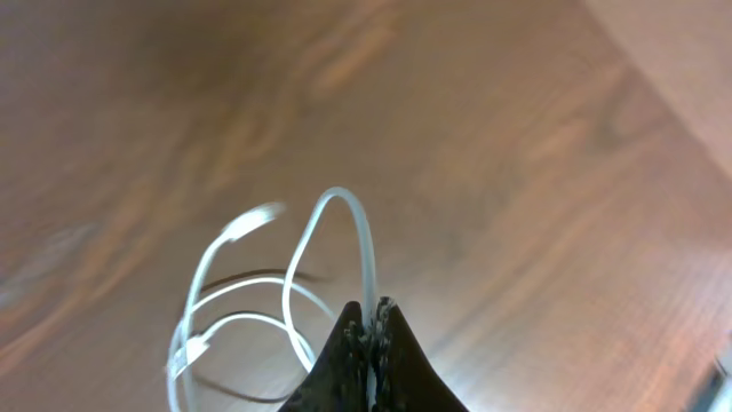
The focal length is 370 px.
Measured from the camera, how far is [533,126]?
34.9 cm

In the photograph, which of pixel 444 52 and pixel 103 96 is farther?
pixel 444 52

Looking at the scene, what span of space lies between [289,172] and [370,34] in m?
0.141

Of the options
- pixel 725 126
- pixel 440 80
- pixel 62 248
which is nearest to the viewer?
pixel 62 248

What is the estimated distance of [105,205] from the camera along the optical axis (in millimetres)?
272

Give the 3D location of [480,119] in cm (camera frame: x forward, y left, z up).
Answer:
(33.9, -10.8, 7.8)

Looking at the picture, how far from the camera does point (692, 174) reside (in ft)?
1.245

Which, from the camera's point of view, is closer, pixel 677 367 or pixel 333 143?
pixel 333 143

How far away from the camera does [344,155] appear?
31.1 cm

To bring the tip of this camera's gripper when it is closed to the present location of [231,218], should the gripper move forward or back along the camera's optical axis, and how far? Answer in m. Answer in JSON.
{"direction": "forward", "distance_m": 0.194}

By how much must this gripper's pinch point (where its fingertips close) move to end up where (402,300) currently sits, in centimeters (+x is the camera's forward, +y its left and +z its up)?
(21.5, -3.3, -4.5)

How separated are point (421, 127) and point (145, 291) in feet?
0.838

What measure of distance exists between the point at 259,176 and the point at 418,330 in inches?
7.14

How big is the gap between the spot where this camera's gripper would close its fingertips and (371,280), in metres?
0.209

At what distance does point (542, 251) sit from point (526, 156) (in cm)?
8.9

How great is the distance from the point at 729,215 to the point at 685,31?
0.639 ft

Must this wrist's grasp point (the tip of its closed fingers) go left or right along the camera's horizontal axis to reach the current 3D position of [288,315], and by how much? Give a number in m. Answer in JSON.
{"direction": "left", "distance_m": 0.058}

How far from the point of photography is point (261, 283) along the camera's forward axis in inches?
11.38

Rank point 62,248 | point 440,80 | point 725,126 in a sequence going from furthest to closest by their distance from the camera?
point 725,126 > point 440,80 > point 62,248

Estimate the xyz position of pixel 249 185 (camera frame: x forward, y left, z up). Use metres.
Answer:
(0.294, 0.089, 0.015)

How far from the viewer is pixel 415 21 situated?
335mm

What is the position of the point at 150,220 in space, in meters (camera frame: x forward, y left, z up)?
(0.277, 0.160, -0.012)

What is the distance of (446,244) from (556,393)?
16.8cm

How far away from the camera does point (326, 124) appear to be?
310 mm

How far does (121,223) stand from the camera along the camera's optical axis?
0.273 m

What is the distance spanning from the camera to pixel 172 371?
0.889 ft

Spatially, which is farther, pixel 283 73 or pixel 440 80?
pixel 440 80
